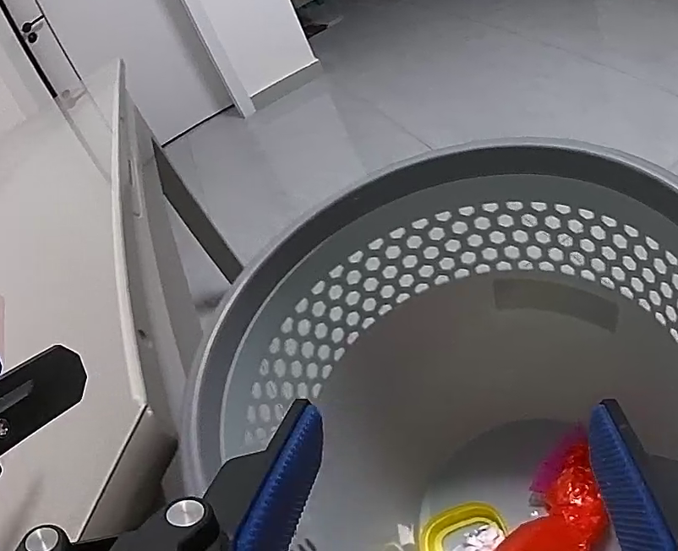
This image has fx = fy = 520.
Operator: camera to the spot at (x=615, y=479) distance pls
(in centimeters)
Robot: 8.6cm.
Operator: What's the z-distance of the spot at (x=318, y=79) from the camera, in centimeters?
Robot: 239.6cm.
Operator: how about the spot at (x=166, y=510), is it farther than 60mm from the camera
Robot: Yes.
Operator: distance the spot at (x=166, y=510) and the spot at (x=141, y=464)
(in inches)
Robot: 5.7in.
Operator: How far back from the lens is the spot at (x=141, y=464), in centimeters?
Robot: 20.4cm.
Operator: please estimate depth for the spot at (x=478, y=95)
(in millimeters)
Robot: 1726mm.
